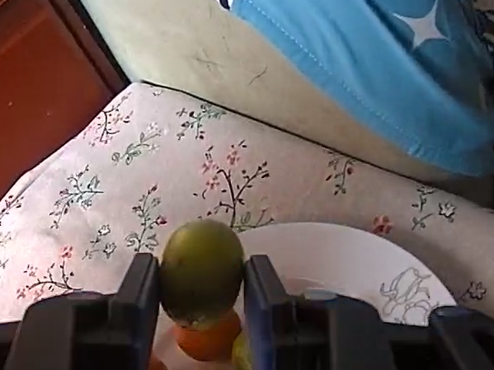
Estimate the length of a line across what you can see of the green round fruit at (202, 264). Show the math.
Real size ≈ 2.4 cm
Endpoints: (202, 220), (202, 327)
Apparent size = 327 - 220 = 107 px
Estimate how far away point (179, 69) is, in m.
0.450
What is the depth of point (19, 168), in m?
0.501
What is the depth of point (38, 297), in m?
0.397
